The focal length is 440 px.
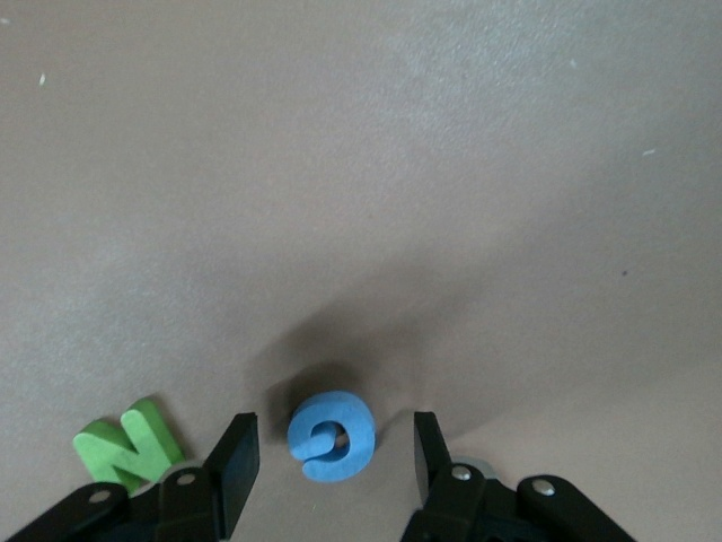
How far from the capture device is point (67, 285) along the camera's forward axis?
15.5 cm

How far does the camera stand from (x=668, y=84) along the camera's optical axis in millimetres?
143

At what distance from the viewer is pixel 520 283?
0.15 metres

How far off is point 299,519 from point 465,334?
0.10 m

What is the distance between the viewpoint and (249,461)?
14.6 centimetres

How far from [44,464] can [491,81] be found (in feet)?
0.71

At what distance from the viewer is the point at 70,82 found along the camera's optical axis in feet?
0.47

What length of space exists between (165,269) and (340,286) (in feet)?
0.20

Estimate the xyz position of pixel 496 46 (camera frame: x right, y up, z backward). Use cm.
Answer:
(4.4, 7.4, -14.2)

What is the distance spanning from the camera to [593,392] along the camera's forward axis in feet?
0.53

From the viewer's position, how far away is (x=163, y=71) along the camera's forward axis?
0.14 m

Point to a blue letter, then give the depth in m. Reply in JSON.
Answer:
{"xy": [332, 435], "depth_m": 0.158}

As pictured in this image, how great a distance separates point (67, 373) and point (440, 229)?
14.7cm

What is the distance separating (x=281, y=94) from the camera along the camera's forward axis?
0.474 ft

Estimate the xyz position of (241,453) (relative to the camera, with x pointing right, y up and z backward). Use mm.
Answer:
(-38, -57, -137)
